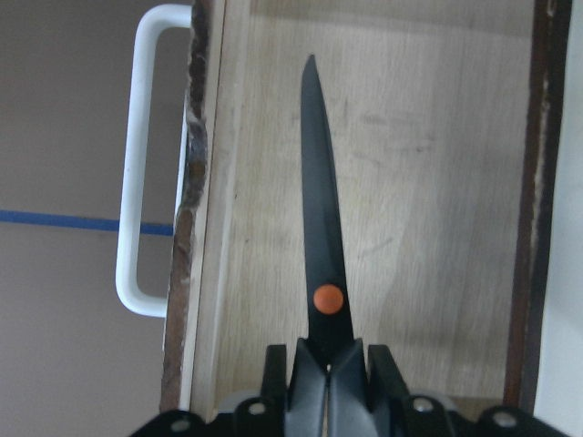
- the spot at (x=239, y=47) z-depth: 228 millimeters
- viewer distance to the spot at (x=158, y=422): 105 millimeters
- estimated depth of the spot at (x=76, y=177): 360 millimeters
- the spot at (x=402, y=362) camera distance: 278 millimeters
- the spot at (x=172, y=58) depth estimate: 364 millimeters
